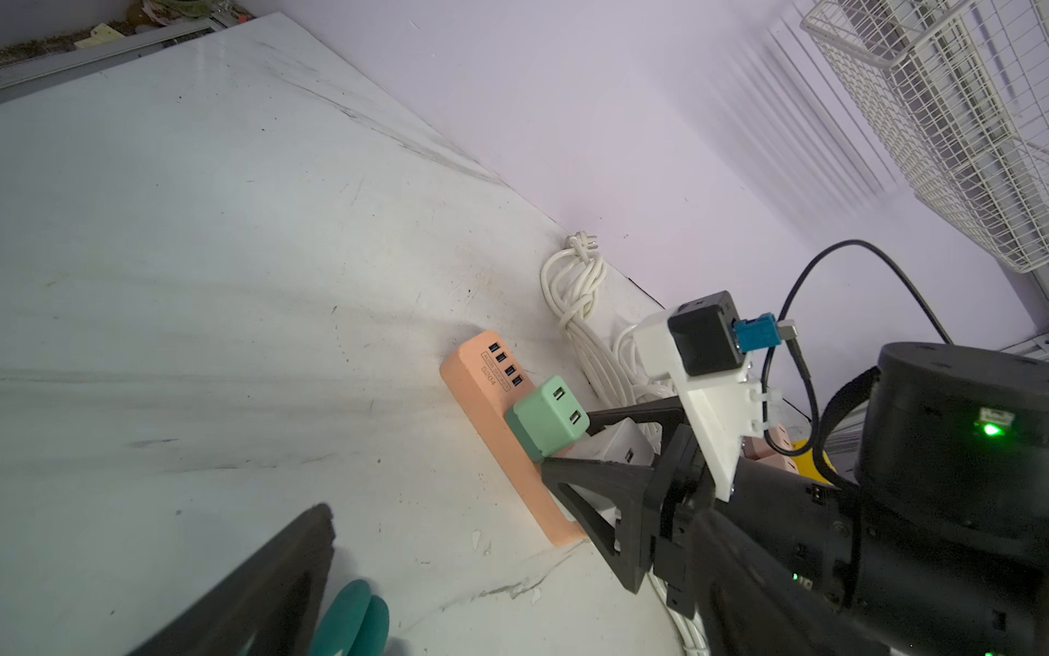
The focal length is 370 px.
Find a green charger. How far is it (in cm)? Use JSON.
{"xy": [548, 420], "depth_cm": 24.2}
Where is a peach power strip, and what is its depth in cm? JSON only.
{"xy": [486, 379], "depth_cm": 28.0}
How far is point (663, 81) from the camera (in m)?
0.414
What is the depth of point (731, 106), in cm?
42.3
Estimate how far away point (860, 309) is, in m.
0.594
